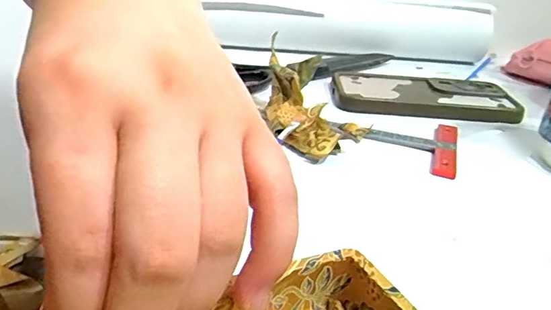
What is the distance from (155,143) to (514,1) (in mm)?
565

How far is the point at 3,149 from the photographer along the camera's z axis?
2.244ft

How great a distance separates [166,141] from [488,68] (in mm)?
547

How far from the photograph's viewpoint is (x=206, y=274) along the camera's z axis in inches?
5.59

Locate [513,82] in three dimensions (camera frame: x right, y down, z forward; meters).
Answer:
(0.260, -0.079, 0.543)

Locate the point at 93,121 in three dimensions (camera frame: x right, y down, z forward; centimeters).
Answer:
(-4.8, -0.9, 13.1)

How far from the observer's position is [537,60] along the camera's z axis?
53.5 cm

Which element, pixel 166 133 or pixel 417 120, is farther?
pixel 417 120

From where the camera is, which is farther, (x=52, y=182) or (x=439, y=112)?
(x=439, y=112)

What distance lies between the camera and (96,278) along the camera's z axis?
132mm

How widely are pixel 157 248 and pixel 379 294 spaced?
9.5cm

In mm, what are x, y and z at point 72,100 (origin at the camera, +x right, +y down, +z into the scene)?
(-54, -14, 131)

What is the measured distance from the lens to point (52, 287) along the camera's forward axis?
0.13m

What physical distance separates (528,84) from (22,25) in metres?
0.58

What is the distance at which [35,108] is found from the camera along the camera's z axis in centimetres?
13.2

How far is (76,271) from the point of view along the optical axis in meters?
0.13

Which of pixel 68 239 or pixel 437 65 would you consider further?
pixel 437 65

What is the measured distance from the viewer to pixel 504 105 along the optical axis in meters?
0.44

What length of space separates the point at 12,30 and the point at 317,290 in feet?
1.81

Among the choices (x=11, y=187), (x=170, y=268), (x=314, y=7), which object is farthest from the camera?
(x=11, y=187)

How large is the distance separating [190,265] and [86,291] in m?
0.03

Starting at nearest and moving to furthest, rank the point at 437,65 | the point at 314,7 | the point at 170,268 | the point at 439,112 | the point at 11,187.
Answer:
the point at 170,268 → the point at 439,112 → the point at 314,7 → the point at 437,65 → the point at 11,187

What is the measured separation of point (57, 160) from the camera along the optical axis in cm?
12.8
